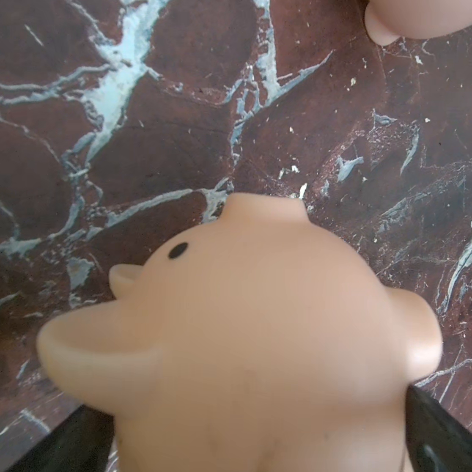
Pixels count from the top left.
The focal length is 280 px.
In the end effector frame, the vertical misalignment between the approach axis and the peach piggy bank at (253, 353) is 0.03 metres up.
